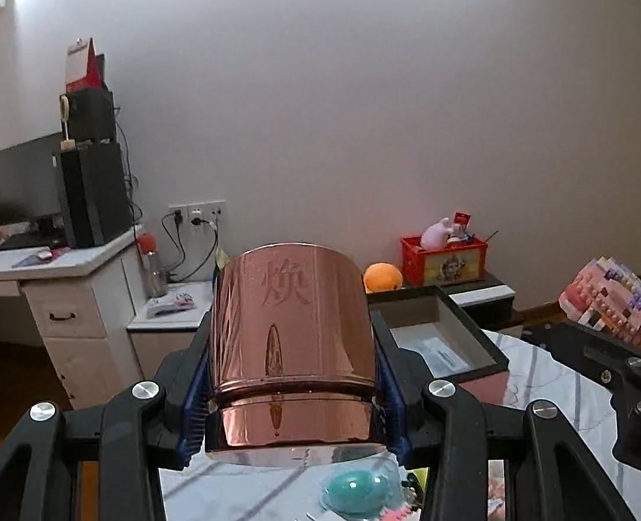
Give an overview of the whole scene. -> A black gripper holds a shiny copper-colored object above a white, marble-patterned surface in a room with a plain pale wall. A desk with a monitor and stacked black boxes stands on the left. An open dark-rimmed box, a red container of small items and a pink rack of colorful items are on the right.
If you measured straight from the shiny copper cup at <290, 352> to the point at <583, 292> with a ruler, what would you get (centimeters)? -> 13.7
Checking: how far is the shiny copper cup at <290, 352> from my camera right now (centimeters)? -> 7.4
Depth estimate for the point at <21, 179>, please. (Unit: centimeters) -> 112.6
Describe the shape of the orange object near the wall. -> It looks round, like a ball.
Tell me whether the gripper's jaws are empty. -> No, they are holding something.
What's the straight distance from the point at <493, 349> over to the point at <361, 93> (centimeters)? -> 124.1
